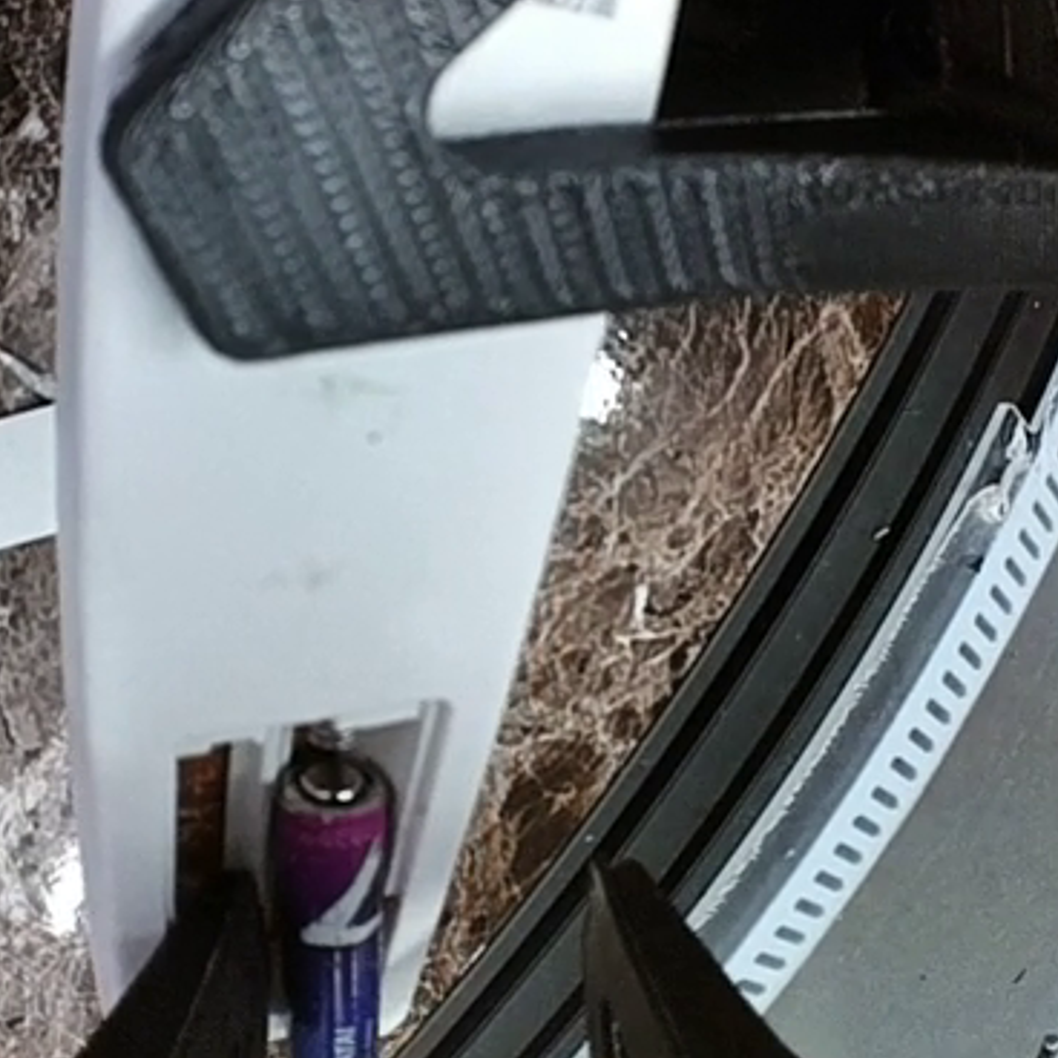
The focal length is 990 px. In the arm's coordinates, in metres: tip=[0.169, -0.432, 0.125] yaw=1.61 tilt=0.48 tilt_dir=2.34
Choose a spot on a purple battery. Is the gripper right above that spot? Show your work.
Purple battery: at (329, 829)
Spot straight below the gripper: (428, 908)
Error right in the image: about -0.011 m
Error up in the image: about 0.018 m
Image right, in the arm's axes = (cos(yaw), sin(yaw)) = (cos(1.61), sin(1.61)) = (-0.039, 0.999)
Image up, in the arm's axes = (-sin(yaw), cos(yaw)) = (-0.999, -0.039)
Move = error right * image right + error up * image up = -0.011 * (-0.039, 0.999) + 0.018 * (-0.999, -0.039) = (-0.018, -0.012) m
New position = tip + move = (0.169, -0.432) + (-0.018, -0.012) = (0.151, -0.444) m
Distance to move = sqrt((-0.018)^2 + (-0.012)^2) = 0.022 m
Lined up (within 0.02 m)? 0.022 >= 0.02, so no
